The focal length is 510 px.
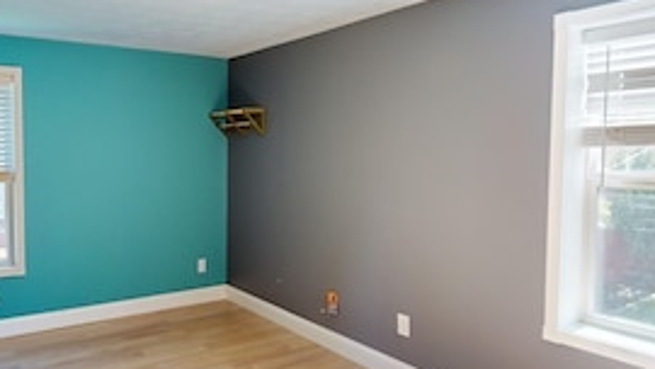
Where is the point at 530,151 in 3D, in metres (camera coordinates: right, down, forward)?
(0.82, -0.15, 2.58)

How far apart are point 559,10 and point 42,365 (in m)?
3.25

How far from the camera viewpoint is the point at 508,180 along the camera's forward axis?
2.65 meters

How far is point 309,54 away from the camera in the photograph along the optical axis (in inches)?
140

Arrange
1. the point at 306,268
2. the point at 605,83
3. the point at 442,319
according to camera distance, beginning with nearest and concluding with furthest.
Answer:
the point at 605,83 < the point at 442,319 < the point at 306,268

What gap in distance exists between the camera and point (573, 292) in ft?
8.43

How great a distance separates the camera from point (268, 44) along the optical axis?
3794 millimetres

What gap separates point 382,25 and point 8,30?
2.38 metres

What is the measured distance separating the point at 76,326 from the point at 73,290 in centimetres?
27

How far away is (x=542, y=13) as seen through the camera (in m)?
2.52

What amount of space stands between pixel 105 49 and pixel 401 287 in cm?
263

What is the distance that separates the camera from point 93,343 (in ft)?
10.4

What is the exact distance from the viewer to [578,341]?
247 cm

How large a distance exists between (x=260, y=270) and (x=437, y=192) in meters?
1.71

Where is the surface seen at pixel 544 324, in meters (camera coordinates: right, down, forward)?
(0.87, 0.61, 2.56)

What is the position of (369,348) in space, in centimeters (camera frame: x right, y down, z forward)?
(18, 99, 326)

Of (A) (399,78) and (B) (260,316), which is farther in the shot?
(B) (260,316)

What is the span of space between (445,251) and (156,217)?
2.19 m

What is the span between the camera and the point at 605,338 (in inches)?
96.1

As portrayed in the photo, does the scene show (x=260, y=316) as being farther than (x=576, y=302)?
Yes

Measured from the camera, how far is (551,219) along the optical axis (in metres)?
2.52

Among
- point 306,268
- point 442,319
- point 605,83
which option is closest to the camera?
point 605,83
